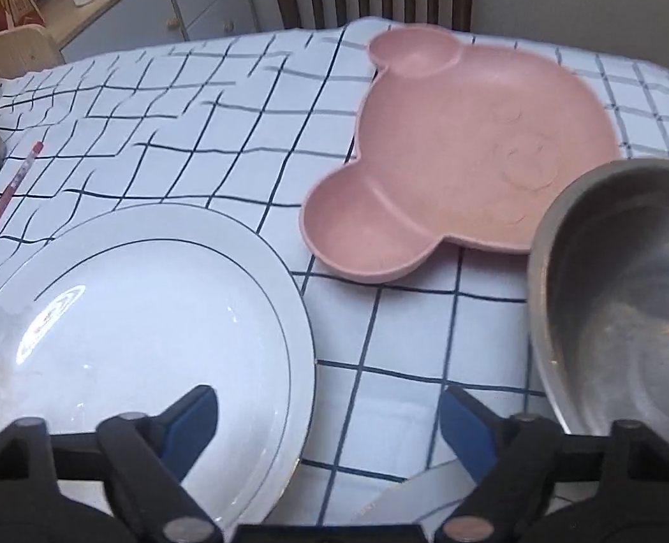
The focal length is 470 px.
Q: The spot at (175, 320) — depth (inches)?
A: 9.7
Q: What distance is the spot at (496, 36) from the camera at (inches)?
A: 37.3
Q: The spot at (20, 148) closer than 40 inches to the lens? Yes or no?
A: yes
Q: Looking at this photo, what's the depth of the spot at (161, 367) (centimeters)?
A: 23.1
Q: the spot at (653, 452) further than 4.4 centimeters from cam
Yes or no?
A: yes
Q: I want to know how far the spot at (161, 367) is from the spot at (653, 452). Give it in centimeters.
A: 22.0
